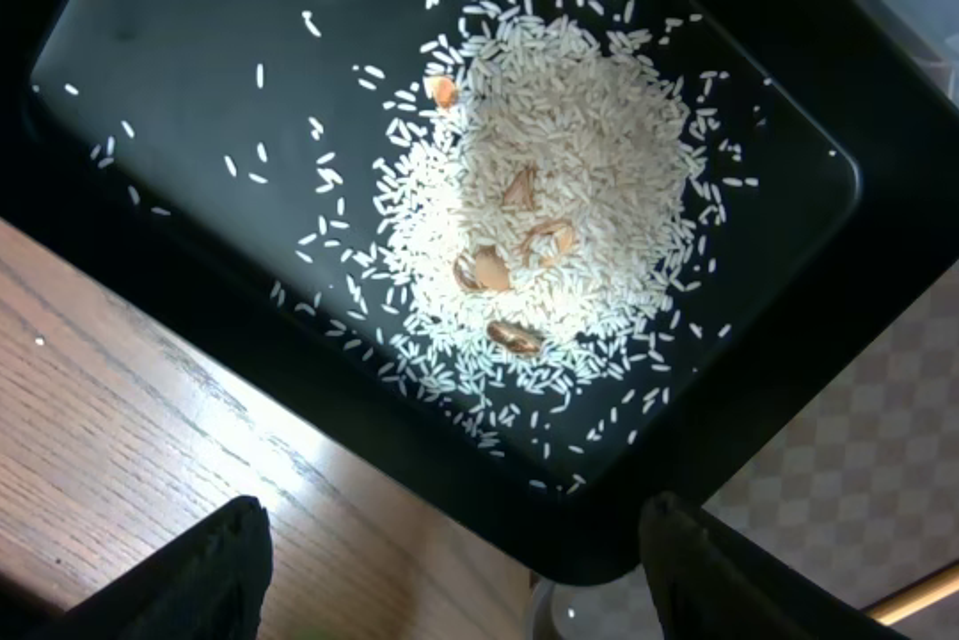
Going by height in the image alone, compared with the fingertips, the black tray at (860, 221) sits higher.
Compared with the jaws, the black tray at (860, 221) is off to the right.
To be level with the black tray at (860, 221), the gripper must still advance 12 cm.
